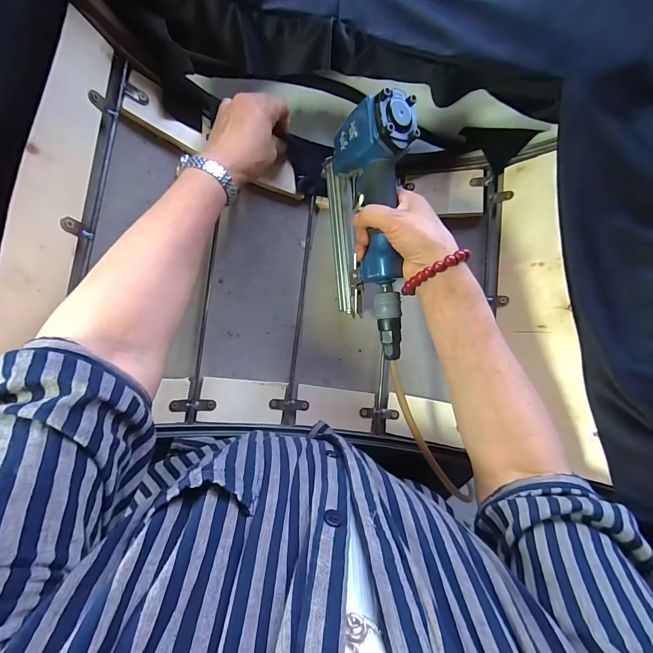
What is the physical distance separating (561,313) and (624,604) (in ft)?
0.80

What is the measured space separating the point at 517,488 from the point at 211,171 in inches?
14.82

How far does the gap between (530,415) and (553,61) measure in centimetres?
33.0

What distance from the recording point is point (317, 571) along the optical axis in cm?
15.9

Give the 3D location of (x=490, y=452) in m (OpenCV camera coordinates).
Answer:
(0.147, 0.114, 0.299)

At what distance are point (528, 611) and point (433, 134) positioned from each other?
0.50 m

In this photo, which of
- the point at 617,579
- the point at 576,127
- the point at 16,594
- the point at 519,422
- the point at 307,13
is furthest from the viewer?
the point at 307,13

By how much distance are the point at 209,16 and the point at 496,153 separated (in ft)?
1.14

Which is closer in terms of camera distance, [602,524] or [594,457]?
[602,524]

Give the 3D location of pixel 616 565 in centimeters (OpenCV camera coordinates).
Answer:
(18.1, 15.0, 20.8)

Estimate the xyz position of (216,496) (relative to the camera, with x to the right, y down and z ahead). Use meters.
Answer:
(-0.061, 0.094, 0.184)

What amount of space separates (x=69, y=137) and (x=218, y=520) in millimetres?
308

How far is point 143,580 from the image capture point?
0.14m

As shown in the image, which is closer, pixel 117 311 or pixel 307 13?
pixel 117 311

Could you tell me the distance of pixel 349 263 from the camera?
39.5 centimetres

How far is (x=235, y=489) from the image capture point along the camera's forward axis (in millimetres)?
185

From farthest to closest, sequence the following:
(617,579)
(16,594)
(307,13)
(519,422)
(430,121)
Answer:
(430,121) → (307,13) → (519,422) → (617,579) → (16,594)

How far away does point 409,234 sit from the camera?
293 millimetres

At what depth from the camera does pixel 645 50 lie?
290 mm

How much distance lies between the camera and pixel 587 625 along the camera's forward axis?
0.18 meters

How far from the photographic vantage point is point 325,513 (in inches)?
7.62

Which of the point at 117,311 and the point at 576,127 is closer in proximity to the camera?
the point at 117,311

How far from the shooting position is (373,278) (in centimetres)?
33.5
